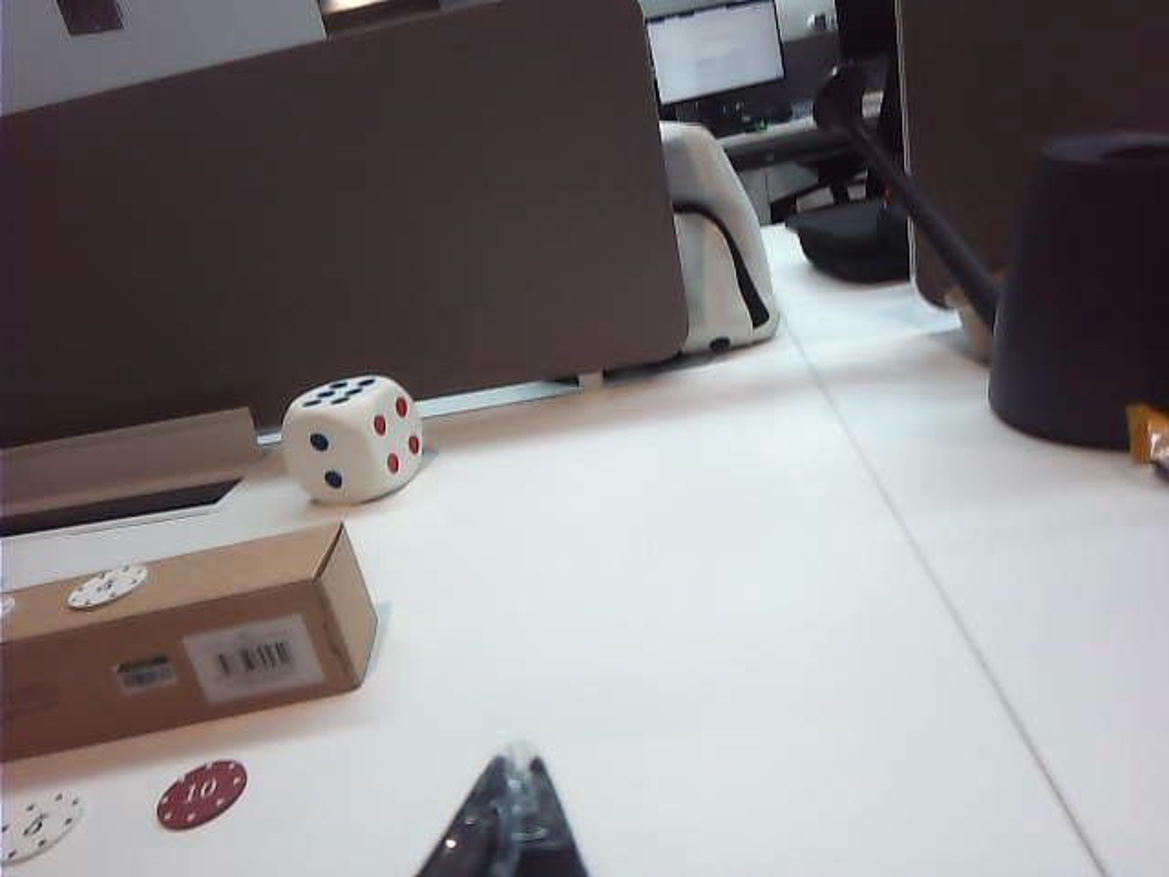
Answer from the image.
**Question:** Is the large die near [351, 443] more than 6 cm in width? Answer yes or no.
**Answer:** Yes.

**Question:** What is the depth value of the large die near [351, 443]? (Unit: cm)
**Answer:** 62.7 cm.

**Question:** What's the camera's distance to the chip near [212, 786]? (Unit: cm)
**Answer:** 37.7 cm.

